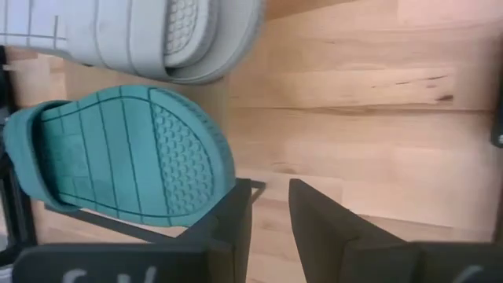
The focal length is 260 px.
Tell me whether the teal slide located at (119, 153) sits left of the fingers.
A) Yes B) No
A
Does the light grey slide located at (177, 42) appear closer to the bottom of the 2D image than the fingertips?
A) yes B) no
B
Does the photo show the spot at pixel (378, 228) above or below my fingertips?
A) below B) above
A
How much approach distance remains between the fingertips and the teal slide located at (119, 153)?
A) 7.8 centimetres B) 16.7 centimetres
A
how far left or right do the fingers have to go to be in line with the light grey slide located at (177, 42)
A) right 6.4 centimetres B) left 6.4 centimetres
B
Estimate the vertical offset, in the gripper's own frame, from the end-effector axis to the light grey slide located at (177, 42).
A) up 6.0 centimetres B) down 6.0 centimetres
A
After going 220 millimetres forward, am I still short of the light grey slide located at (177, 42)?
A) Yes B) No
B
